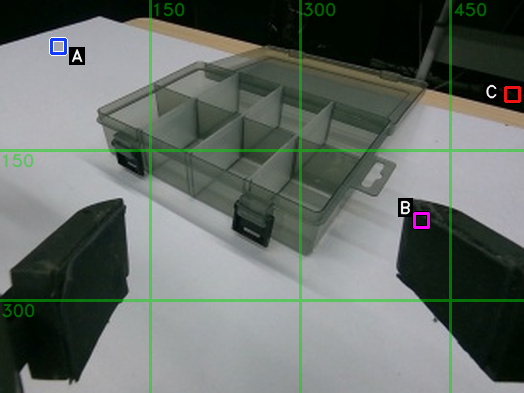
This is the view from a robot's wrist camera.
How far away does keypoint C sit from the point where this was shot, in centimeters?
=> 180
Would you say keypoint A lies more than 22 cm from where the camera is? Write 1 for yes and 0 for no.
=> 1
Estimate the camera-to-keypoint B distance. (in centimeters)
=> 9
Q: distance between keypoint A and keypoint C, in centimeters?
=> 201
